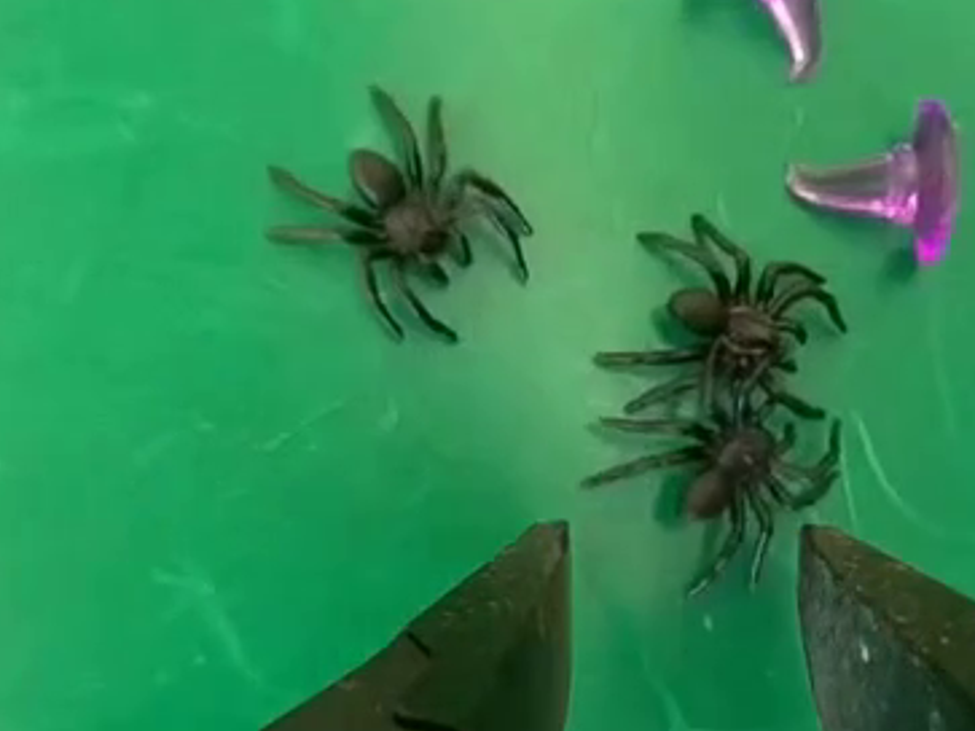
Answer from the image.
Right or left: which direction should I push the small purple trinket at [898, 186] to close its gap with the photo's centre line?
left
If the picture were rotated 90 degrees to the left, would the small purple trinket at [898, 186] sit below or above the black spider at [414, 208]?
above
